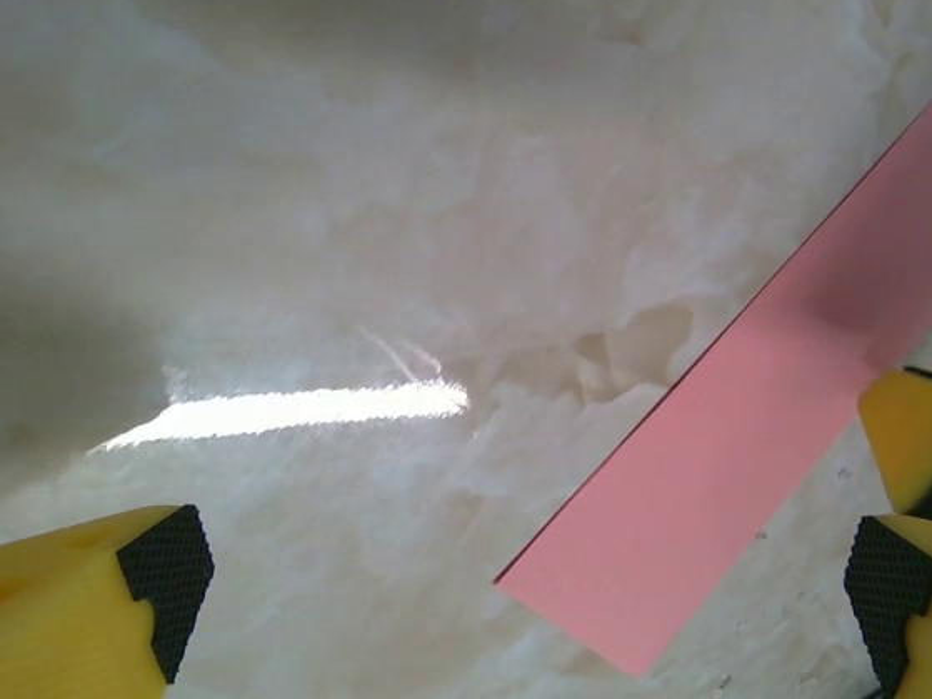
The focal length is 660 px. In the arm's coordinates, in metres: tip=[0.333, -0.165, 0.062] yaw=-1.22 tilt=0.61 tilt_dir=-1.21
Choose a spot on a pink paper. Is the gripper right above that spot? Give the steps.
Pink paper: pixel (639, 548)
Going straight down, the gripper lands at: (387, 389)
Error right in the picture ≈ 0.077 m
Error up in the picture ≈ -0.087 m
Picture right, in the arm's axes = (cos(yaw), sin(yaw)) = (cos(-1.22), sin(-1.22)) = (0.344, -0.939)
Picture up, in the arm's axes = (-sin(yaw), cos(yaw)) = (0.939, 0.344)
Move = error right × picture right + error up × picture up = 0.077 × (0.344, -0.939) + (-0.087) × (0.939, 0.344) = (-0.055, -0.102) m
New position = tip + move = (0.333, -0.165) + (-0.055, -0.102) = (0.278, -0.267) m
Distance to move = √((-0.055)² + (-0.102)²) = 0.116 m
Lined up (within 0.02 m)? 0.116 ≥ 0.02, so no
